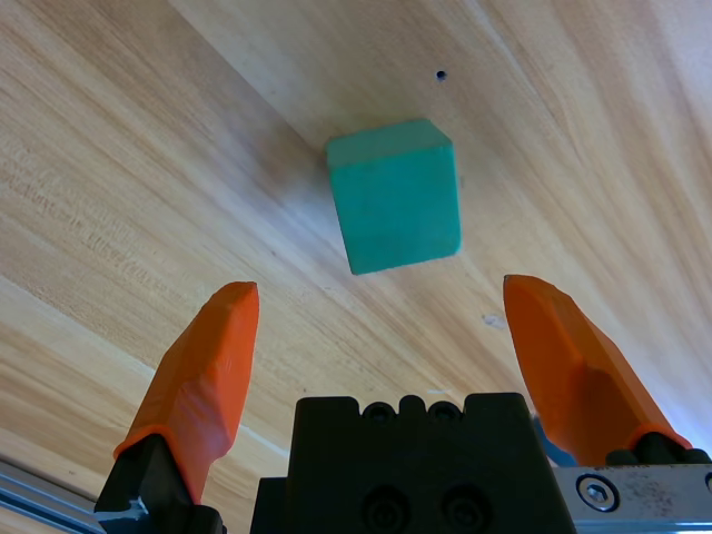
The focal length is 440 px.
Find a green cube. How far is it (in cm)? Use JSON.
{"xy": [393, 195], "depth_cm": 14.2}
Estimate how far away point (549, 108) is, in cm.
17.1
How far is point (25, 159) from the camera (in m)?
0.168
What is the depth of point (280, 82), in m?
0.161
